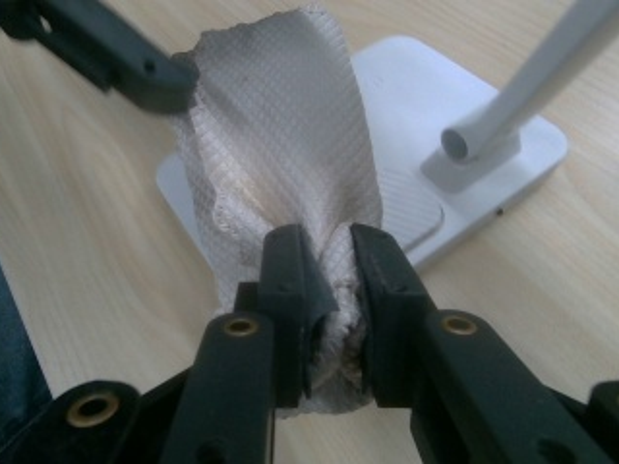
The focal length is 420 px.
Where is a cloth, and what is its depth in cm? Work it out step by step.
Location: (271, 130)
Edges: (202, 240), (377, 196)
Size in the image = √((377 - 202)² + (240 - 196)²) = 180 px
Real size ≈ 4.3 cm
Depth = focal length × real size / size in the image = 420 × 4.3 / 180 = 10.0 cm
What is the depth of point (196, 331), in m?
0.182
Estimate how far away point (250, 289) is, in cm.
7.9
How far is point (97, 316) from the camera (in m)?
0.190
